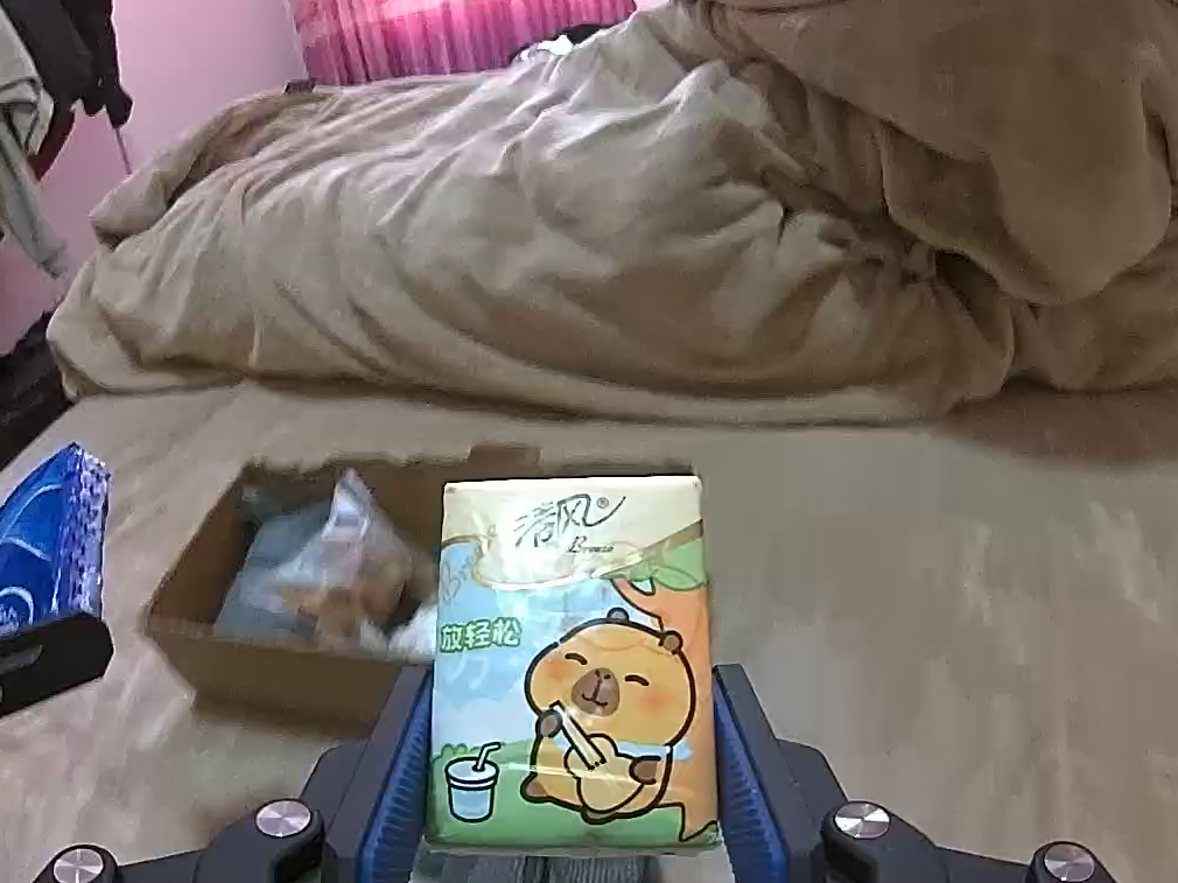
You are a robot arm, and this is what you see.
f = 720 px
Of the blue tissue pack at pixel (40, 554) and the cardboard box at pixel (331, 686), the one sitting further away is the cardboard box.
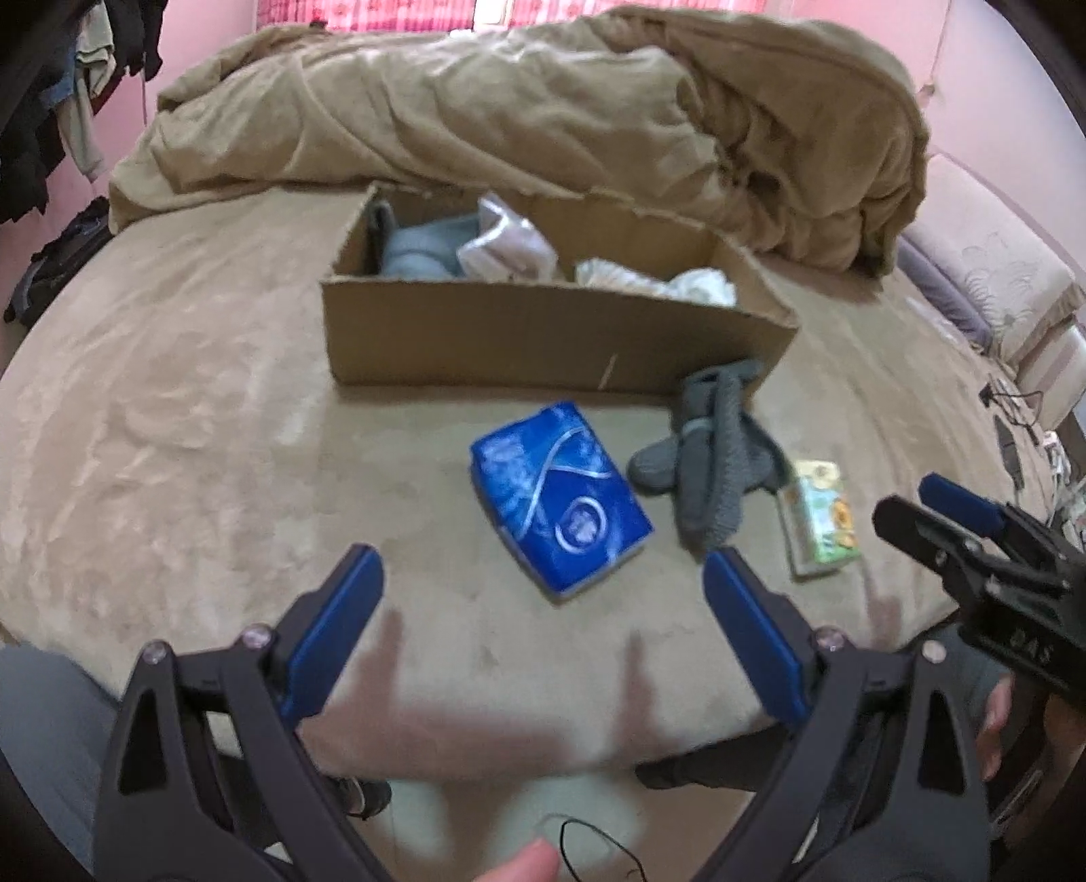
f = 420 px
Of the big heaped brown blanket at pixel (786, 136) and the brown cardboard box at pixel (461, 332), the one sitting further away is the big heaped brown blanket.
